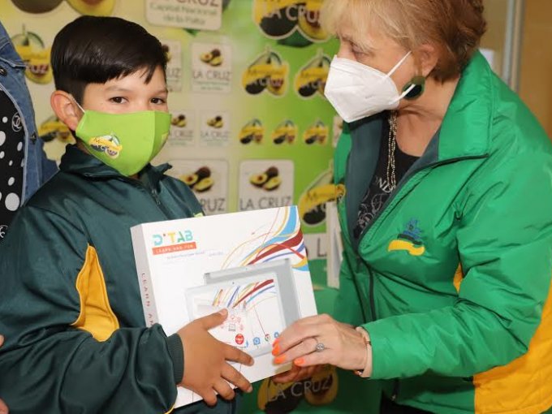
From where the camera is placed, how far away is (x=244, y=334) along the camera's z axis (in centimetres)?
126

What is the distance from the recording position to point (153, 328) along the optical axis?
112 centimetres

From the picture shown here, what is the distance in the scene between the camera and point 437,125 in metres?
1.53

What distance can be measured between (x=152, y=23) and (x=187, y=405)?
5.18ft

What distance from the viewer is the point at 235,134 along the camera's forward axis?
2552 millimetres

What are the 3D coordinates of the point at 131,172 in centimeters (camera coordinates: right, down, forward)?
(-31, -7, 132)

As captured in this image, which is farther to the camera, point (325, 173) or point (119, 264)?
point (325, 173)

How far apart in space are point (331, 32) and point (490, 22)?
3.27 meters

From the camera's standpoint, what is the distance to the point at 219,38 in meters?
2.48

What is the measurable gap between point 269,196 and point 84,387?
1646mm

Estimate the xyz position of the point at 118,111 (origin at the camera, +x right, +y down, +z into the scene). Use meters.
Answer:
(-0.33, -0.20, 1.26)

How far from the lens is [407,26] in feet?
4.48

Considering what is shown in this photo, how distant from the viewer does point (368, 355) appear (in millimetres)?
1267

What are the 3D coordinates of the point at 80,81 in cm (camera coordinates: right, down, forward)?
(-40, -26, 126)

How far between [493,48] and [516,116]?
322 cm

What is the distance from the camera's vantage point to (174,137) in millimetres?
2422

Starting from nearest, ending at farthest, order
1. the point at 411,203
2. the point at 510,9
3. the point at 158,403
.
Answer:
the point at 158,403 → the point at 411,203 → the point at 510,9

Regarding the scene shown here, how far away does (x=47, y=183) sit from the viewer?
1.24 meters

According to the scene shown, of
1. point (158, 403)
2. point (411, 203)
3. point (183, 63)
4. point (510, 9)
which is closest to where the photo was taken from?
point (158, 403)

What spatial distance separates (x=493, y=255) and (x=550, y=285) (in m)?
0.32

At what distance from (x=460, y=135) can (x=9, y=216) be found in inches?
40.7

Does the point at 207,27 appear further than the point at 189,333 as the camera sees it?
Yes

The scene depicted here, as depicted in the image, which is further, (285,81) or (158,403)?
(285,81)
